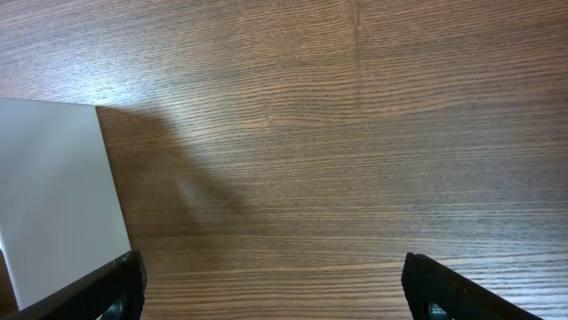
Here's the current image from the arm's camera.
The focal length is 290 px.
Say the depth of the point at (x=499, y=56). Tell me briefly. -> Somewhere near 21.1 centimetres.
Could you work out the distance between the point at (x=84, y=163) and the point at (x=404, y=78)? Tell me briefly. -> Estimated: 26.6 centimetres.
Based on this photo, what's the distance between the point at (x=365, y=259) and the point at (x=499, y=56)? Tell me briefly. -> Around 18.5 centimetres, point to point.
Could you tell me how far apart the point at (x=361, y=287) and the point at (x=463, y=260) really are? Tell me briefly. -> About 8.4 centimetres apart.
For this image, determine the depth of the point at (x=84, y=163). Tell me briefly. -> Around 23.7 centimetres.
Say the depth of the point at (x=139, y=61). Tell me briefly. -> 25.2 centimetres from the camera.
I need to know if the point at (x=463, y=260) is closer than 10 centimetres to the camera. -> no
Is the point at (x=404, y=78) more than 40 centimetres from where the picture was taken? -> no
